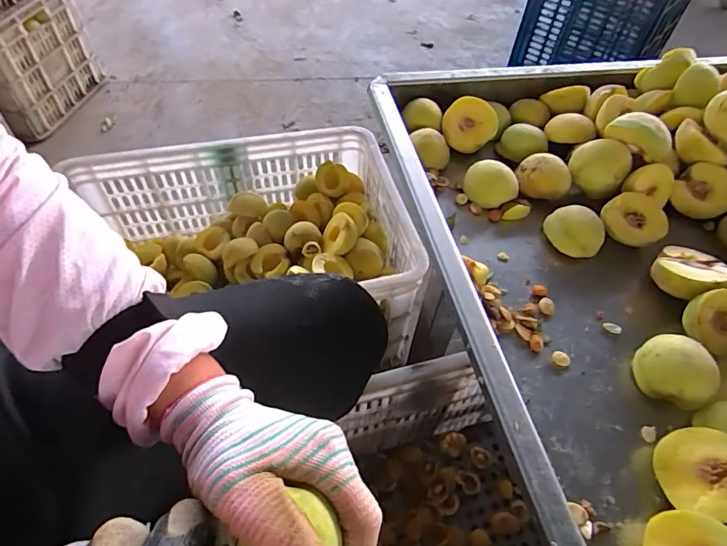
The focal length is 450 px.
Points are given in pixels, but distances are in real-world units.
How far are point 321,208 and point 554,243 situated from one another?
1.382 feet

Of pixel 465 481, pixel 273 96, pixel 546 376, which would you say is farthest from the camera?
pixel 273 96

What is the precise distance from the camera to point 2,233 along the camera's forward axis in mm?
249

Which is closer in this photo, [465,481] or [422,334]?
[422,334]

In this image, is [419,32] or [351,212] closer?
[351,212]

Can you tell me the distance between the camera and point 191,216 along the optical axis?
0.861m

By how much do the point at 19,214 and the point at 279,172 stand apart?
24.00 inches

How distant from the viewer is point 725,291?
40.5cm

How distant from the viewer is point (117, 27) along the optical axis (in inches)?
63.24

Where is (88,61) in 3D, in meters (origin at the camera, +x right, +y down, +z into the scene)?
(-0.772, -0.594, 1.271)

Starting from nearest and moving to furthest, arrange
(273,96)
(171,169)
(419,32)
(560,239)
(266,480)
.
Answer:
(266,480) < (560,239) < (171,169) < (273,96) < (419,32)

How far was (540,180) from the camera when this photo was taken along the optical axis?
20.36 inches

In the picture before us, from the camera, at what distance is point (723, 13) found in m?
1.934

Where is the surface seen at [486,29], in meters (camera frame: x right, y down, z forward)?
(0.454, -0.898, 1.672)

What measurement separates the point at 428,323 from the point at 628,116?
1.095ft

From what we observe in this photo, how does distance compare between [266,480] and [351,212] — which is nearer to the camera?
[266,480]

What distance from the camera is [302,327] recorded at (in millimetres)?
416

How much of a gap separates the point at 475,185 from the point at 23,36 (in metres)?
1.172

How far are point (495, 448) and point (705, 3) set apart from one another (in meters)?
2.263

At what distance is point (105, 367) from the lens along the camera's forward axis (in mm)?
257

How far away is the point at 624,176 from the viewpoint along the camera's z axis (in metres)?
0.508

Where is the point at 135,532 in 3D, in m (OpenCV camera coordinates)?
(-0.103, 0.118, 0.205)

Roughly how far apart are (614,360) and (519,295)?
0.326 ft
